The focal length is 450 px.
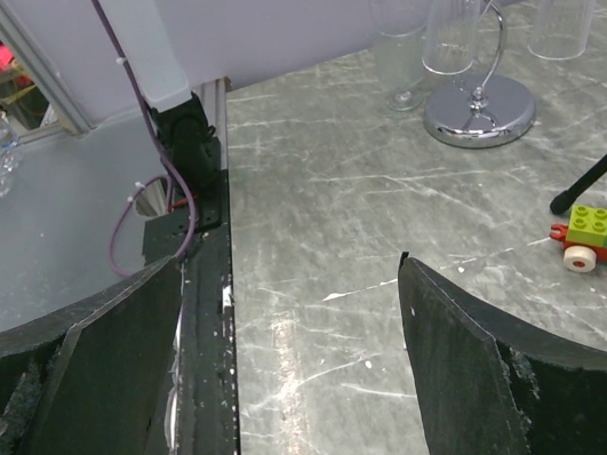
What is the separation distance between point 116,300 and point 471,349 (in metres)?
0.08

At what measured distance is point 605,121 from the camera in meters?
0.56

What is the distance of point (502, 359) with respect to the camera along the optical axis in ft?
0.23

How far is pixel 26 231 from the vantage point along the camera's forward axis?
71.3 cm

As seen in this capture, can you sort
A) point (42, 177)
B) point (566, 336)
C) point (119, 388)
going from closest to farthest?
point (119, 388), point (566, 336), point (42, 177)

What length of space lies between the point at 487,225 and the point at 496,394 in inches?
18.51

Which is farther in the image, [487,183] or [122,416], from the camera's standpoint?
[487,183]

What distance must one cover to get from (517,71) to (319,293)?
0.47 m

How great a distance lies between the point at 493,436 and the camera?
0.245ft

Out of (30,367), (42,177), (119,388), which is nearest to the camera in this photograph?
(30,367)

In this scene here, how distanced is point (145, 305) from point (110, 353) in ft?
0.07

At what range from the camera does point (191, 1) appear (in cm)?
76.3

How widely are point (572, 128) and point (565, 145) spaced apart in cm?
3.5

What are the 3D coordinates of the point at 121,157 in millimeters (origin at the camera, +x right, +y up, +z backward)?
(-319, 124, -783)

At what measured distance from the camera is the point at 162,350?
0.430ft

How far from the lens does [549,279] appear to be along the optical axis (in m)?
0.45

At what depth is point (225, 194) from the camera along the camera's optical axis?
25.59 inches

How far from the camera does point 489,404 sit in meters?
0.07

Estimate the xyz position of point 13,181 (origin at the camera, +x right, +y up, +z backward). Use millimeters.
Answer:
(-541, 86, -827)

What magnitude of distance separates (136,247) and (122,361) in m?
0.56

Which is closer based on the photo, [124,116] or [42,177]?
[42,177]

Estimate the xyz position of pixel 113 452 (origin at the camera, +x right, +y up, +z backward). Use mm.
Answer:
(-41, -49, -99)

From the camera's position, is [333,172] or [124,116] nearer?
[333,172]
